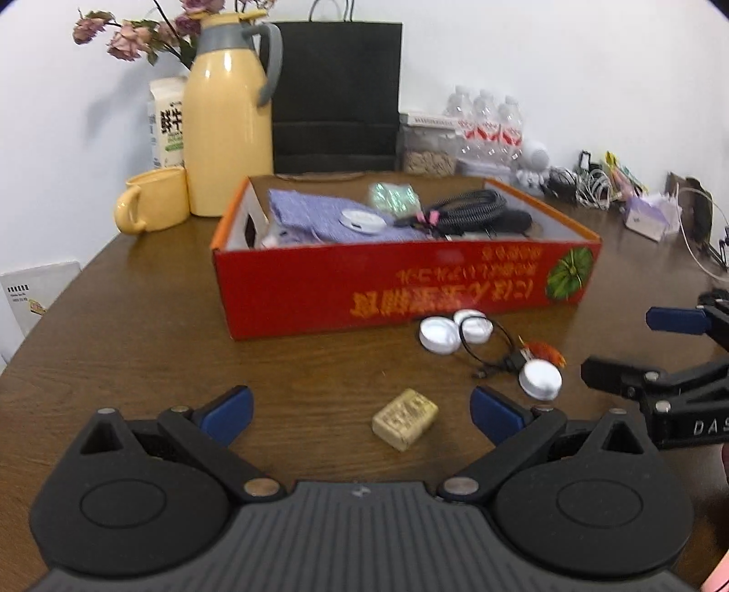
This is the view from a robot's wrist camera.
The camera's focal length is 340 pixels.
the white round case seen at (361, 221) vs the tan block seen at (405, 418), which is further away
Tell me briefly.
The white round case is further.

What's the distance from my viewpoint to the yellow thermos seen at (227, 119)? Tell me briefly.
That's 39.0 centimeters.

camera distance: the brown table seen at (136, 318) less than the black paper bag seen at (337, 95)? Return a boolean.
True

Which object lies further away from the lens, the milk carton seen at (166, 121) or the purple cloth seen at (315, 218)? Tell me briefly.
Farther: the milk carton

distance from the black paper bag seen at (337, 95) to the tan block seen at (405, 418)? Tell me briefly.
~55.9 centimeters

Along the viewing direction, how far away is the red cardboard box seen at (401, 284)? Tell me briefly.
Looks like 23.3 centimeters.

